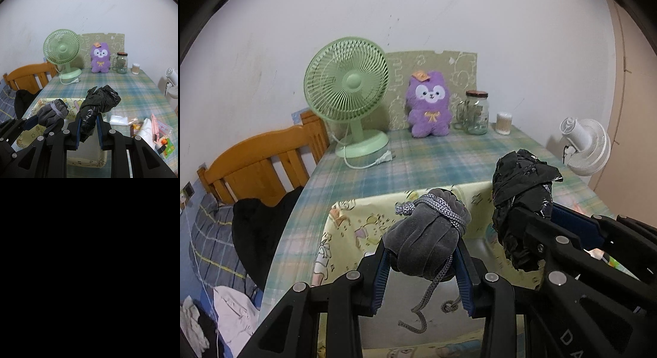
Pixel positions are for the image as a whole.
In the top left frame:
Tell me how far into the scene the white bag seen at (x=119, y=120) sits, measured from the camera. It's about 23.7 cm away.
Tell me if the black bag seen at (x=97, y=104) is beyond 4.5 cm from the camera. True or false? True
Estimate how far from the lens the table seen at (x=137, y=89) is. I'd say 38.5 cm.
